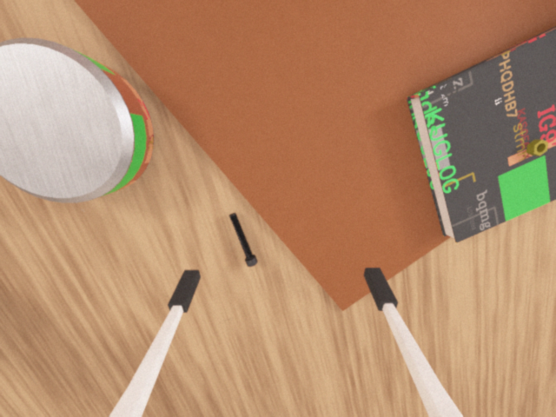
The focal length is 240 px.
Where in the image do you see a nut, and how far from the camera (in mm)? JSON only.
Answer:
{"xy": [537, 148], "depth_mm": 167}

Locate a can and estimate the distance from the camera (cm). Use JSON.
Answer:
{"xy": [69, 123], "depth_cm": 12.5}

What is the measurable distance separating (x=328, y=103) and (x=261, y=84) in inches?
1.85

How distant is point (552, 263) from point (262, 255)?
0.27 metres

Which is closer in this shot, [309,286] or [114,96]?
[114,96]

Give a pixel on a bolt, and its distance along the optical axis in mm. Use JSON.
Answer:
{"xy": [243, 241], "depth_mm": 181}

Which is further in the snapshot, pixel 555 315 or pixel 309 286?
pixel 555 315

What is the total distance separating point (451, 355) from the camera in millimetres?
240

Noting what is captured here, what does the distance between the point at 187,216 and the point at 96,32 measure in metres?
0.13

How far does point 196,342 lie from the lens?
212mm

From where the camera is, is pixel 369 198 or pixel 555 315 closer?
pixel 369 198

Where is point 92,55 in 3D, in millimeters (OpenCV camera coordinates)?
(-116, -96, 147)

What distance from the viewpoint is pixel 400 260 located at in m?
0.20

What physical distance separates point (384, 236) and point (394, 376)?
0.527ft

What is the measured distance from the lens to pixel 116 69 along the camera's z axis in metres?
0.15

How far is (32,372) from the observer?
0.683 ft

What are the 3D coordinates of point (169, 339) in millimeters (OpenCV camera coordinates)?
(-49, 59, 106)

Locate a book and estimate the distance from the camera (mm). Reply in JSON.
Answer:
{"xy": [490, 137], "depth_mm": 162}

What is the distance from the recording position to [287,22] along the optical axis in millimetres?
147

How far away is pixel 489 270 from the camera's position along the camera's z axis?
21.4 centimetres

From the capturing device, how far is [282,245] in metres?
0.19
